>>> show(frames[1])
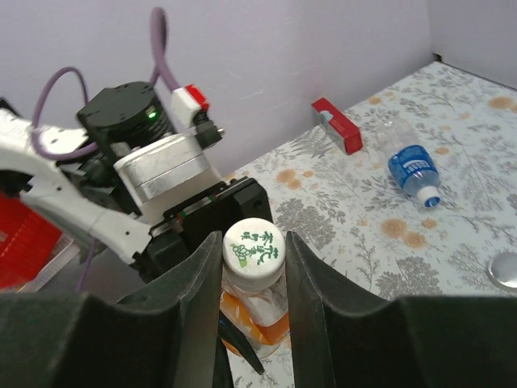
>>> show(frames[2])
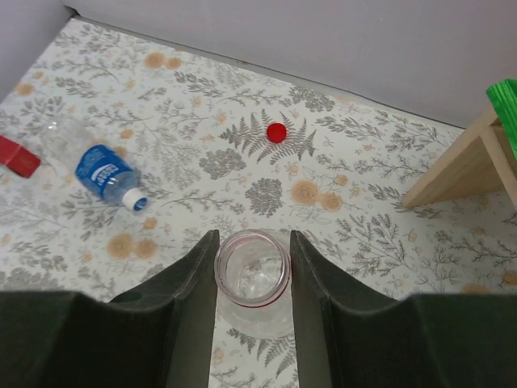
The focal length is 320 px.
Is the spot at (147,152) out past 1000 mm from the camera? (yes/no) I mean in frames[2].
no
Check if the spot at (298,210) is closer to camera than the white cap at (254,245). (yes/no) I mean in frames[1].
no
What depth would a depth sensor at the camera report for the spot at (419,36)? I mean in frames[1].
797 mm
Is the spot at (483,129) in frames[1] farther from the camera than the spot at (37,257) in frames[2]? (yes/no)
yes
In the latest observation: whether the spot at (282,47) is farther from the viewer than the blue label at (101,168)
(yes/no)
yes
